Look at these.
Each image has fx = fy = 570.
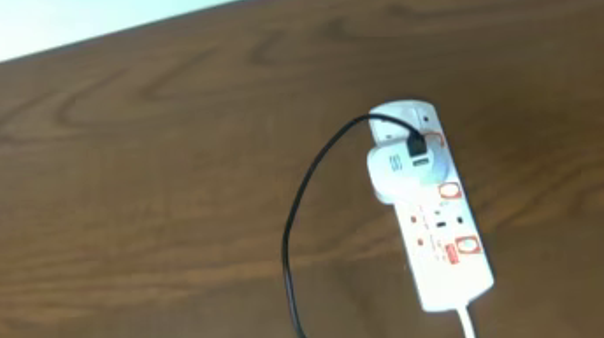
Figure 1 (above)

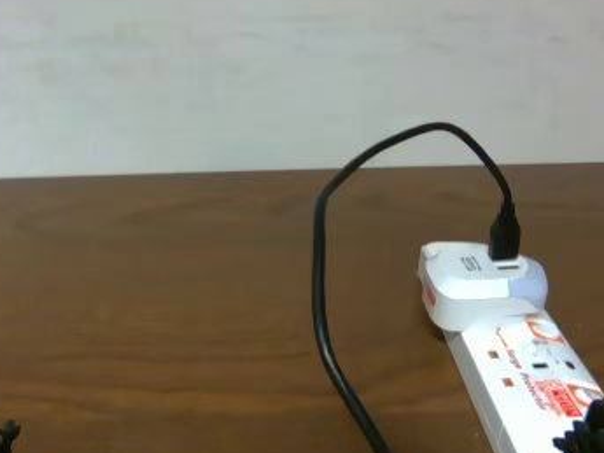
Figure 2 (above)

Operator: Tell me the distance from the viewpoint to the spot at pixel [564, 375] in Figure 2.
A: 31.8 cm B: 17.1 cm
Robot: A
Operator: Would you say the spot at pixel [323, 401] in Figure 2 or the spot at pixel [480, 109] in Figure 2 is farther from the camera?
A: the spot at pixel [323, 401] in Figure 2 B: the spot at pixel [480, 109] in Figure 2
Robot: B
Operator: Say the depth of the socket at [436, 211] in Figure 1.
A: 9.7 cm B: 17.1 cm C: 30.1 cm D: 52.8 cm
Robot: D
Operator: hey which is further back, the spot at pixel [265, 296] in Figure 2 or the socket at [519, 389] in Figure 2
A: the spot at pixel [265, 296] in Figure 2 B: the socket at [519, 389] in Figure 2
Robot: A
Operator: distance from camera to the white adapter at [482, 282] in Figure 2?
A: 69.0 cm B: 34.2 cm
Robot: B
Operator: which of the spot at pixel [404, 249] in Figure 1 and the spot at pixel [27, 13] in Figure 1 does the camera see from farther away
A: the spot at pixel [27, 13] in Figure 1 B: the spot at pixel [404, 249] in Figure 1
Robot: A
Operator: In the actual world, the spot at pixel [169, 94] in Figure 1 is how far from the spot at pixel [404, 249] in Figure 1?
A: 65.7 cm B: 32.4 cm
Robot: B
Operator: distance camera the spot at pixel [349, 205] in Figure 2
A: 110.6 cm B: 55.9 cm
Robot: B
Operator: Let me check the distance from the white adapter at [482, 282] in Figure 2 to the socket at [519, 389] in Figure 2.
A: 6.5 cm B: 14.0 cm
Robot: A
